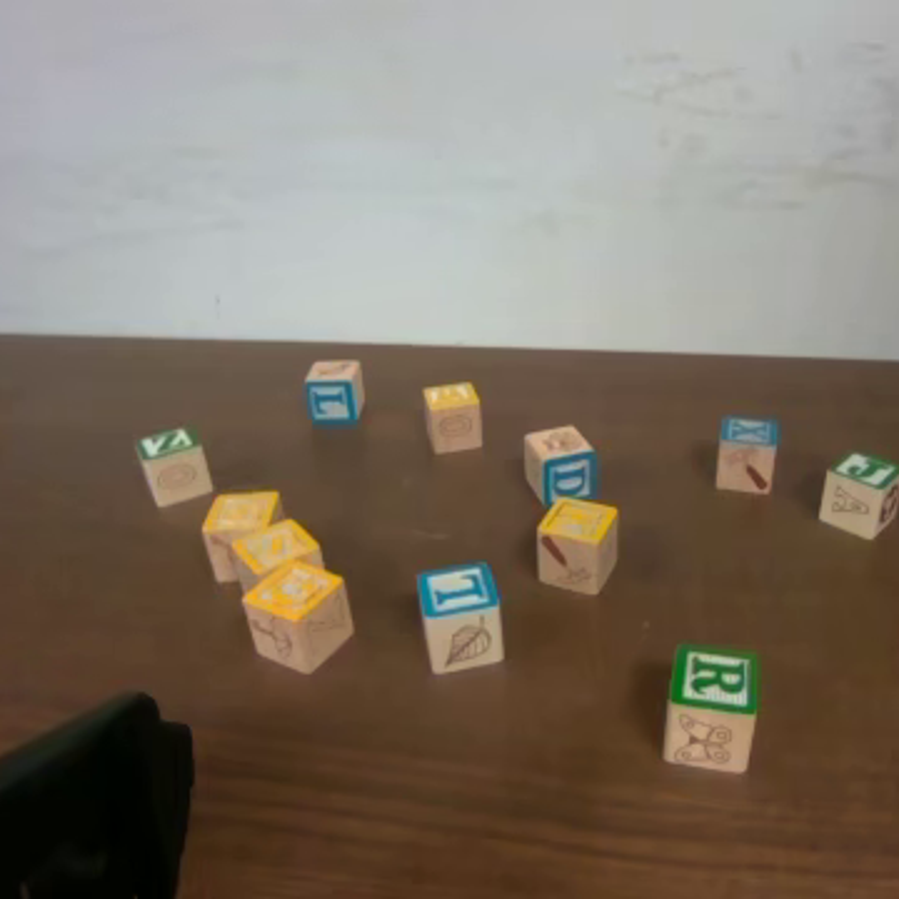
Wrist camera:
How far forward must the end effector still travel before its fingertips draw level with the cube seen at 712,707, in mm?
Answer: 145
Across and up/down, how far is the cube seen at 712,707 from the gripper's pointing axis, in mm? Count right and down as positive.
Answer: (+50, +126)
